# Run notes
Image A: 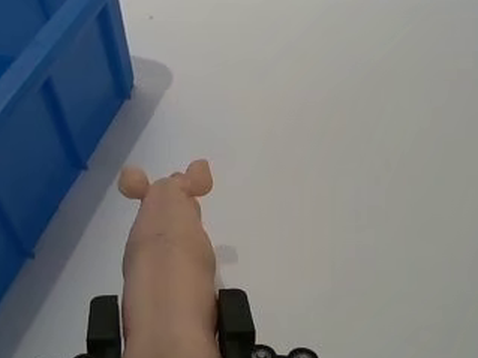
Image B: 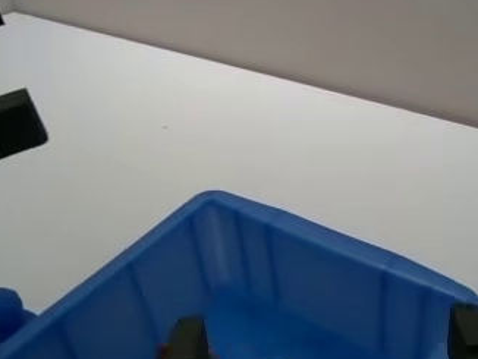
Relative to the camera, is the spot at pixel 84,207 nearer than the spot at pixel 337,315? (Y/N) N
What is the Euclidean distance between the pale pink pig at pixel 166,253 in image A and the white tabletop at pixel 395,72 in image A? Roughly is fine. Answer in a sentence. The distance separating the pale pink pig at pixel 166,253 in image A and the white tabletop at pixel 395,72 in image A is roughly 17 centimetres.
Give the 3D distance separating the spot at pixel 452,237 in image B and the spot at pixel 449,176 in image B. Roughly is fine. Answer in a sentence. The spot at pixel 452,237 in image B and the spot at pixel 449,176 in image B are 7 centimetres apart.
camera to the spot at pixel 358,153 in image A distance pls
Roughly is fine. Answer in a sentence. The image puts the spot at pixel 358,153 in image A at a depth of 26 centimetres.
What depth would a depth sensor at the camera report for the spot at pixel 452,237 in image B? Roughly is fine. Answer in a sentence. The z-distance from the camera to the spot at pixel 452,237 in image B is 40 centimetres.
